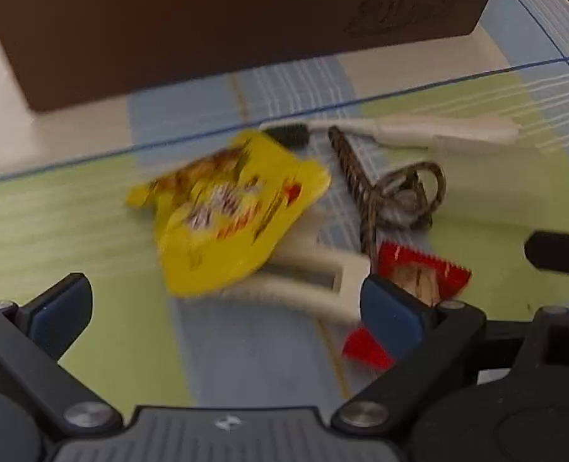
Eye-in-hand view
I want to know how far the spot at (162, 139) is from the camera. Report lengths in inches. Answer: 10.5 in
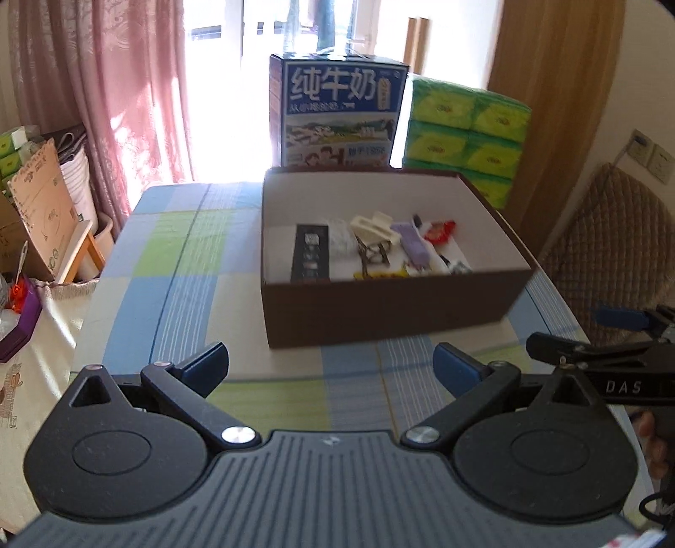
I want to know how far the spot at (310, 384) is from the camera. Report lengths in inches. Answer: 13.5 in
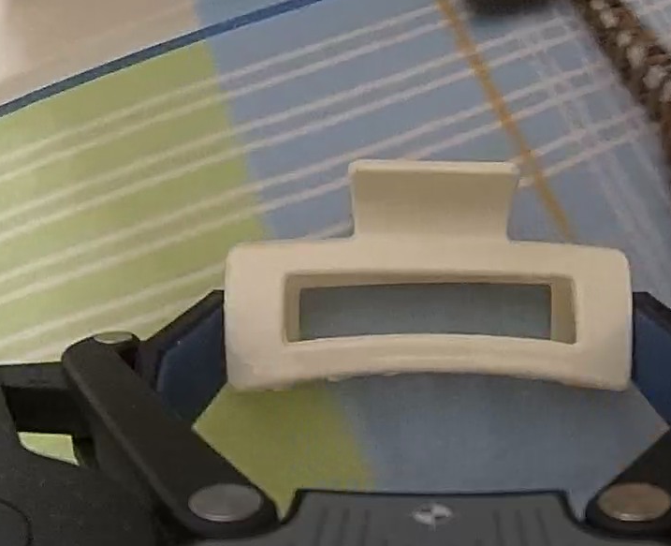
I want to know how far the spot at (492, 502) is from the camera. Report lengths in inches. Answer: 2.6 in
